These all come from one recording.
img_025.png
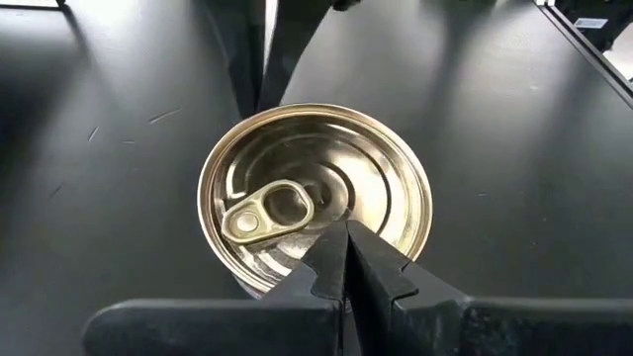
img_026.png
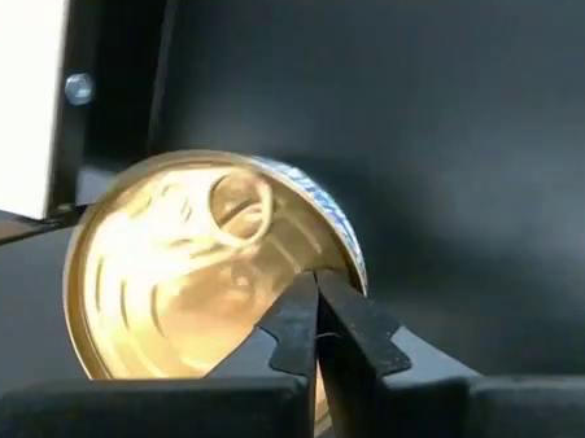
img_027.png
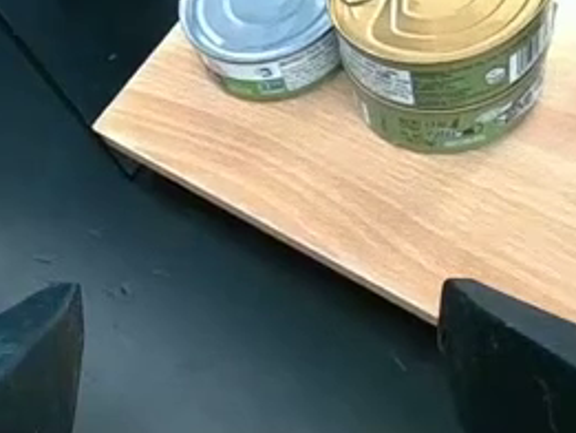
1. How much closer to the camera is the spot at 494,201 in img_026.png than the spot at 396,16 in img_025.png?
0.145 meters
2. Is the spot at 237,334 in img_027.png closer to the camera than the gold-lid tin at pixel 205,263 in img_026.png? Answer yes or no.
No
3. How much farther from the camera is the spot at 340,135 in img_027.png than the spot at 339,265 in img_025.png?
0.268 meters
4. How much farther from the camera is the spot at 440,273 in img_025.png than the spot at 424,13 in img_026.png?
0.027 meters
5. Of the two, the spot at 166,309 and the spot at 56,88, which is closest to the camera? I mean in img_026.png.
The spot at 56,88
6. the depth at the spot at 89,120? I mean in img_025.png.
0.178 meters
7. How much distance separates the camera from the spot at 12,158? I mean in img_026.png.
0.094 meters
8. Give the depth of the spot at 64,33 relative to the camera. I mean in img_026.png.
0.089 meters
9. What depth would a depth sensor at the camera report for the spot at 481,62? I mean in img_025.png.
0.239 meters
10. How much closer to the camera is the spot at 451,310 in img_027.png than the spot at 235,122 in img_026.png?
0.024 meters
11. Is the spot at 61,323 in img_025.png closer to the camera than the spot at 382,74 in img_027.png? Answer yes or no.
Yes
